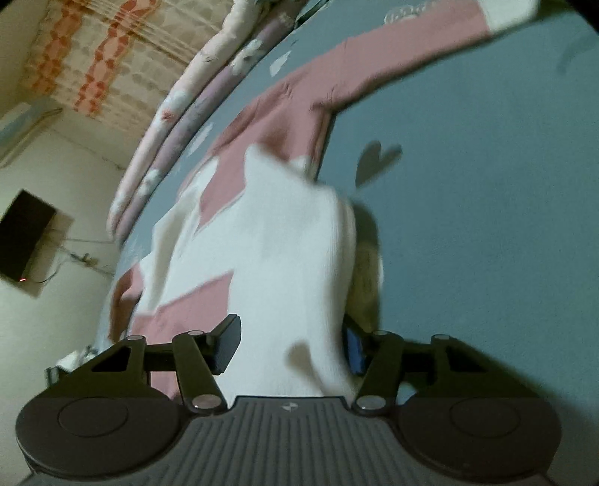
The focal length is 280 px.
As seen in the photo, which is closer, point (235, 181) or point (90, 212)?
point (235, 181)

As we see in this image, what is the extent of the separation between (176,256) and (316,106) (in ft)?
1.053

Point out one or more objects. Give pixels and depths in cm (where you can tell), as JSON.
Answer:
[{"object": "patterned curtain", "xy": [105, 56], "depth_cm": 164.5}, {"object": "quilt", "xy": [180, 112], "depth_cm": 99.7}, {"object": "sheet", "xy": [487, 224], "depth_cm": 11.3}, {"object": "black box", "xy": [26, 232]}, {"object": "sweater", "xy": [285, 232]}]

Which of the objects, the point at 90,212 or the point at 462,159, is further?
the point at 90,212

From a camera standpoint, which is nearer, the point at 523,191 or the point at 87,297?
the point at 523,191

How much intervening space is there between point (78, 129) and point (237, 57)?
2565 mm

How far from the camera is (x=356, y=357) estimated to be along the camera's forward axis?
3.99 inches

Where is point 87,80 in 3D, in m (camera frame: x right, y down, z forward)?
(-2.031, -1.758, 1.789)

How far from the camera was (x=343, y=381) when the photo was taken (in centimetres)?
11.4

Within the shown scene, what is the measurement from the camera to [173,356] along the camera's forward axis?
0.087 meters

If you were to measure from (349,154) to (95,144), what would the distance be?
3185 millimetres

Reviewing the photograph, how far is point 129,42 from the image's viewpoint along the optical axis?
160.2cm

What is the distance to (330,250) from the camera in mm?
154

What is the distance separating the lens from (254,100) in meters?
0.410

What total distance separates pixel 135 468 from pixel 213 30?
8.560 feet

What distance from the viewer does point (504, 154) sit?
0.113m

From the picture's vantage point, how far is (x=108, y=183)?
2270 mm

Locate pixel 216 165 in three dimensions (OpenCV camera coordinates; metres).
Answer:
(-0.138, -0.168, 0.484)
